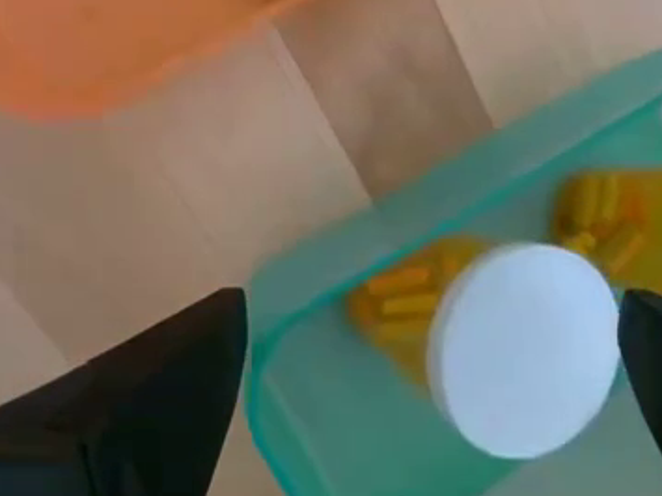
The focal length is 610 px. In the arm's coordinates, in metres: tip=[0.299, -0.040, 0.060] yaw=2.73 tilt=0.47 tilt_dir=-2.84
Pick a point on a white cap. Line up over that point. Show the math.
White cap: pixel (523, 362)
Spot straight below the gripper: (315, 279)
Gap right in the image ≈ 0.026 m
Gap up in the image ≈ -0.010 m
Image right, in the arm's axes = (cos(yaw), sin(yaw)) = (cos(2.73), sin(2.73)) = (-0.916, 0.400)
Image up, in the arm's axes = (-sin(yaw), cos(yaw)) = (-0.400, -0.916)
Move = gap right × image right + gap up × image up = 0.026 × (-0.916, 0.400) + (-0.010) × (-0.400, -0.916) = (-0.020, 0.020) m
New position = tip + move = (0.299, -0.040) + (-0.020, 0.020) = (0.279, -0.020) m
Distance to move = √((-0.020)² + 0.020²) = 0.028 m
Lined up already (within 0.02 m)? 0.028 ≥ 0.02, so no
